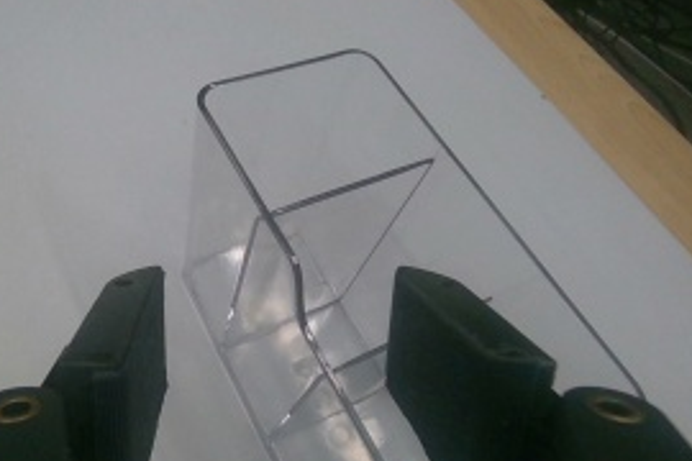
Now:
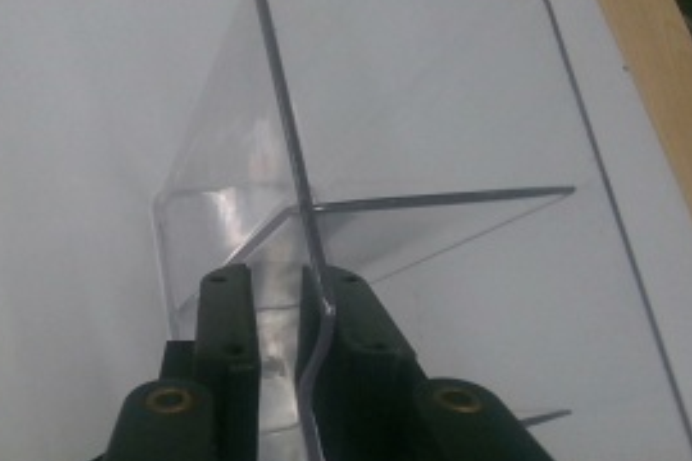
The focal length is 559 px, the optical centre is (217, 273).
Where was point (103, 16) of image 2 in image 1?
[127, 151]
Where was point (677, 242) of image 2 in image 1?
[633, 218]
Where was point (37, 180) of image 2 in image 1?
[98, 267]
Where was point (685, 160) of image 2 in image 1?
[629, 155]
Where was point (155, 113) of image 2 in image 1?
[174, 207]
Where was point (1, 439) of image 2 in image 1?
hidden
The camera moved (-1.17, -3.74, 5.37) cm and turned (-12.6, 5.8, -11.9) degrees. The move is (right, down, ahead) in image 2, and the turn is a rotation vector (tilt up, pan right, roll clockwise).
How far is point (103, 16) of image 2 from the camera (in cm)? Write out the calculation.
Match in image 1: (127, 151)
Lens distortion: small
With the camera's turn undone = (127, 151) rotated by (12.6, -5.8, 11.9) degrees = (102, -14)
Disparity in y = -14 - 16 = -30 px
Pixels from centre = -14 - 273 = -287 px
Depth = (focal length * move down - pixels from centre * move ahead) / disparity = (559 * (-3.74) - (-287) * 5.37) / (-30) = (-2090.66 - (-1541.19)) / (-30) = -549.47 / (-30) = 18.3 cm
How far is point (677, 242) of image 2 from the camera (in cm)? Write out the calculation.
Match in image 1: (633, 218)
Lens distortion: small
With the camera's turn undone = (633, 218) rotated by (12.6, -5.8, 11.9) degrees = (576, 178)
Disparity in x = 576 - 677 = -101 px
Pixels from centre = 576 - 217 = 359 px
Depth = (focal length * move right - pixels from centre * move ahead) / disparity = (559 * (-1.17) - 359 * 5.37) / (-101) = (-654.03 - 1927.83) / (-101) = -2581.86 / (-101) = 25.6 cm
